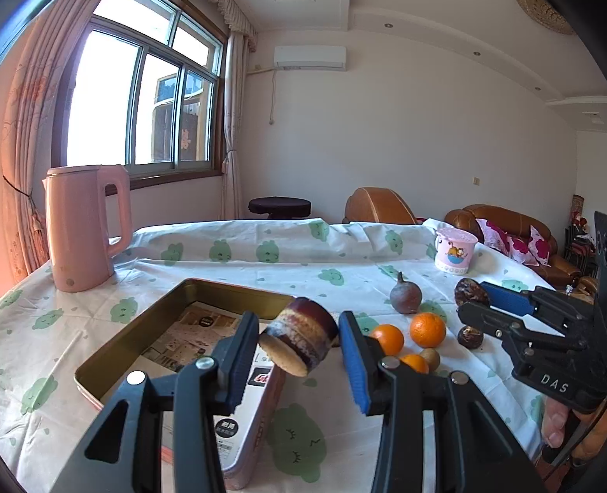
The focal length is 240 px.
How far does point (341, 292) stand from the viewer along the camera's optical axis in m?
0.359

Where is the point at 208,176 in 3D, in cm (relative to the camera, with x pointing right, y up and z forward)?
(-88.4, 66.4, 204.8)

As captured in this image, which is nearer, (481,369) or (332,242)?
(481,369)

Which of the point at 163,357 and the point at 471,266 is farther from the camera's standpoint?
the point at 471,266

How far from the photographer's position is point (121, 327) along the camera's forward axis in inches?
8.77

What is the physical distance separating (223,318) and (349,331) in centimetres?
21.7

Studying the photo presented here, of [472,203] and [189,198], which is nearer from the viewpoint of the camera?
[189,198]

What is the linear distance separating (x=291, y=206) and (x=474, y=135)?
241.5 cm

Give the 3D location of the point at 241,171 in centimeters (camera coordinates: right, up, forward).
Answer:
(-69.3, 85.4, 254.7)

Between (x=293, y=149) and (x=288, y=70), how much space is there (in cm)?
99.3

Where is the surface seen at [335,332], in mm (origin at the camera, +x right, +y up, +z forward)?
(17, -44, 116)

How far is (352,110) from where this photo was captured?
2254 mm

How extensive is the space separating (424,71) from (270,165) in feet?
7.289

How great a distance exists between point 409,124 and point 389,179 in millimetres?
701

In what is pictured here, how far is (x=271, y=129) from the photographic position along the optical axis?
2.402 meters

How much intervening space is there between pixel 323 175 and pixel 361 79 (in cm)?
124.0

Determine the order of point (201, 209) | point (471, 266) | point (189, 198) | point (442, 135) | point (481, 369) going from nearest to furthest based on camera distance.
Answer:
point (481, 369) < point (471, 266) < point (189, 198) < point (201, 209) < point (442, 135)

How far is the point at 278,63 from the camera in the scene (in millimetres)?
2061

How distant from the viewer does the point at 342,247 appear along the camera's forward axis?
0.485m

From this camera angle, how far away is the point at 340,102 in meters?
2.237

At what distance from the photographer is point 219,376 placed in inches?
2.75

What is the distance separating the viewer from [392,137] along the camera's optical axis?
7.531 ft

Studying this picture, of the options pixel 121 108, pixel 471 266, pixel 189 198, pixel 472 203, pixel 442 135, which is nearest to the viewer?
pixel 471 266
